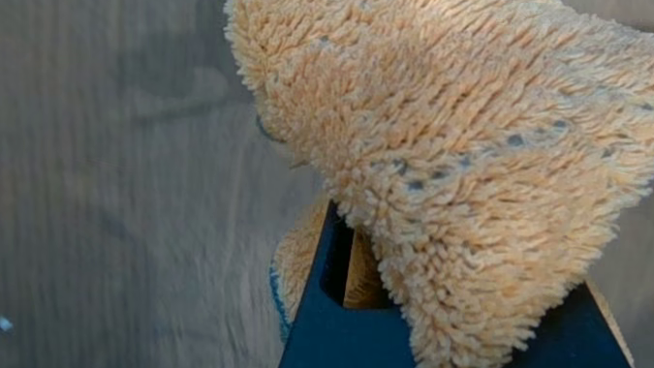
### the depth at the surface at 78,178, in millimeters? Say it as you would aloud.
Three hundred ninety-four millimetres

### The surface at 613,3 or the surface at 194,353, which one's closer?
The surface at 613,3

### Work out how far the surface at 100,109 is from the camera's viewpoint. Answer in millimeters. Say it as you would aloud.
Three hundred seventy-six millimetres

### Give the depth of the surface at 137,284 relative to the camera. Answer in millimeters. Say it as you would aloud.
Four hundred thirty-two millimetres

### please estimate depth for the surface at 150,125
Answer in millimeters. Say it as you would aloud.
Three hundred eighty-three millimetres

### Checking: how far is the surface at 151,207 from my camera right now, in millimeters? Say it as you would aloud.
Four hundred eight millimetres

